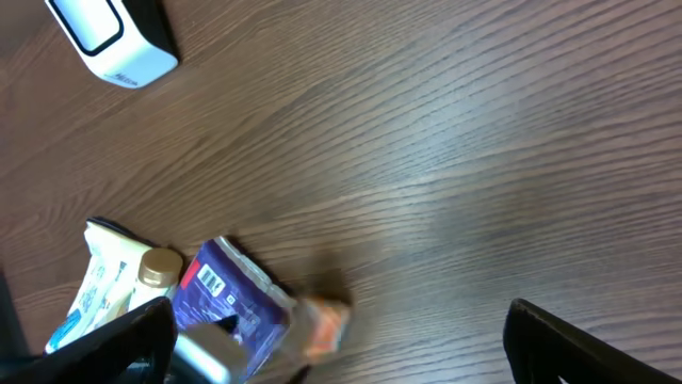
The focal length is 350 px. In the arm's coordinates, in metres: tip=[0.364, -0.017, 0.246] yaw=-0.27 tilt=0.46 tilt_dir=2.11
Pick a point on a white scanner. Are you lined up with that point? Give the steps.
White scanner: at (114, 28)
Going straight down, the gripper lands at: (428, 197)
Error right in the picture ≈ -0.326 m
Error up in the picture ≈ 0.174 m
Picture right, in the arm's axes = (cos(yaw), sin(yaw)) = (cos(-0.27), sin(-0.27)) = (0.964, -0.267)
Picture up, in the arm's axes = (-sin(yaw), cos(yaw)) = (0.267, 0.964)
Move = error right * picture right + error up * picture up = -0.326 * (0.964, -0.267) + 0.174 * (0.267, 0.964) = (-0.268, 0.255) m
Target = tip + move = (0.364, -0.017) + (-0.268, 0.255) = (0.096, 0.238) m
Length of the move = sqrt((-0.268)^2 + 0.255^2) = 0.370 m
Lined up (within 0.02 m)? 0.370 >= 0.02, so no
